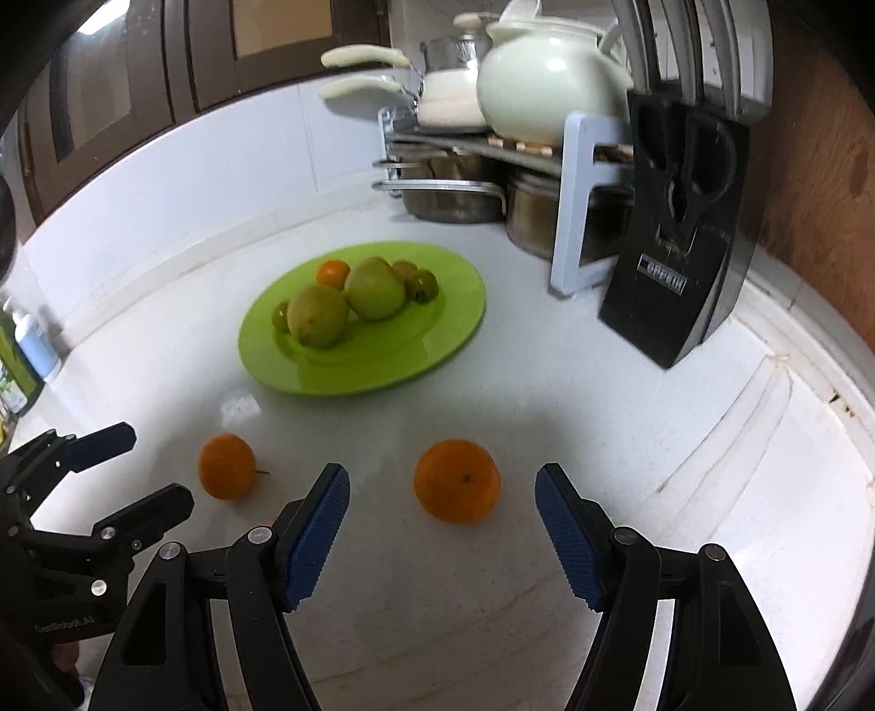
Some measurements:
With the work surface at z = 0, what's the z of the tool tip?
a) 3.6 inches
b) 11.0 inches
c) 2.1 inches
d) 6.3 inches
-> c)
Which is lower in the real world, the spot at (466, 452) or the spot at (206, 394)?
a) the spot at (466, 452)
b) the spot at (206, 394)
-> b)
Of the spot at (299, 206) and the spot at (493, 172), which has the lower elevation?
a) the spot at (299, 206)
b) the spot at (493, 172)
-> a)
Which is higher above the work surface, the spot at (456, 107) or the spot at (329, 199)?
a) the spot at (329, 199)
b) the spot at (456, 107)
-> b)
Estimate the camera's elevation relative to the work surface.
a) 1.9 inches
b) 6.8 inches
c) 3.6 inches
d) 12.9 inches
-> b)
